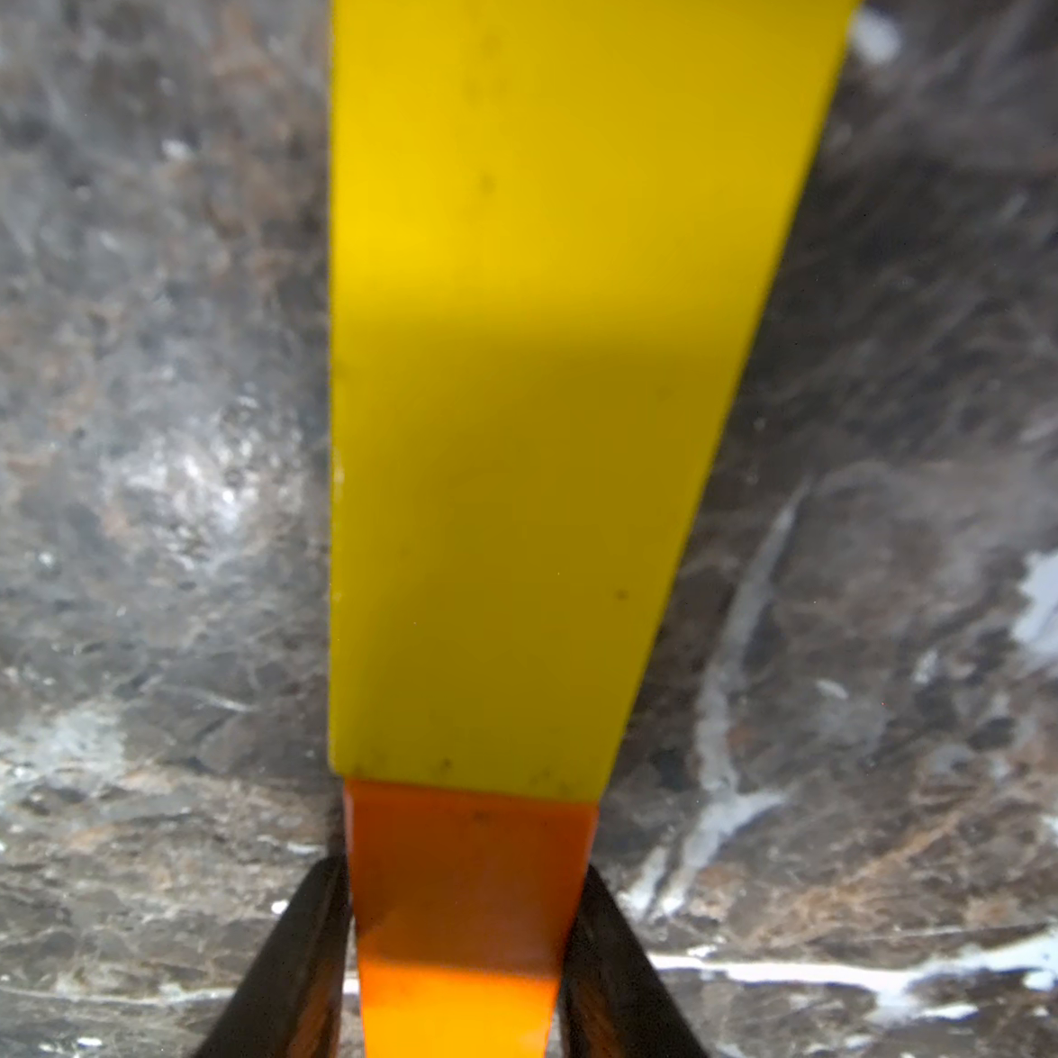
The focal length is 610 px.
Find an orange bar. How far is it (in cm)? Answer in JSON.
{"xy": [469, 868], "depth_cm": 7.2}
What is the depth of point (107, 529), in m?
0.07
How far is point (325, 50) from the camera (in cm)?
4.7
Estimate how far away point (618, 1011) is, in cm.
6.3
